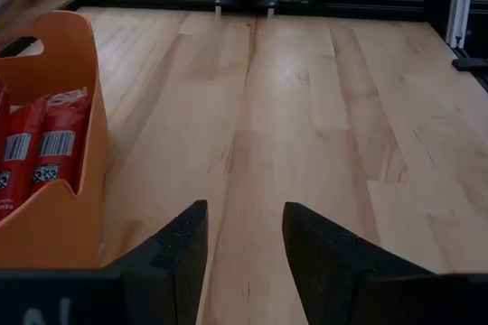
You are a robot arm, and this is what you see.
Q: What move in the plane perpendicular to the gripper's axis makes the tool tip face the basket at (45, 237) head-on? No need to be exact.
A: Roughly 111 mm to the left and 39 mm down.
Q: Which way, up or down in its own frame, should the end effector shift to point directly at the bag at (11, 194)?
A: To aim directly at the bag at (11, 194), the end effector must shift, in its own frame, down.
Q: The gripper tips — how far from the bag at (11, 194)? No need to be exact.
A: Approximately 197 mm.
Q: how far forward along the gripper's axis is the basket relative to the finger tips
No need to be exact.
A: Still 44 mm.
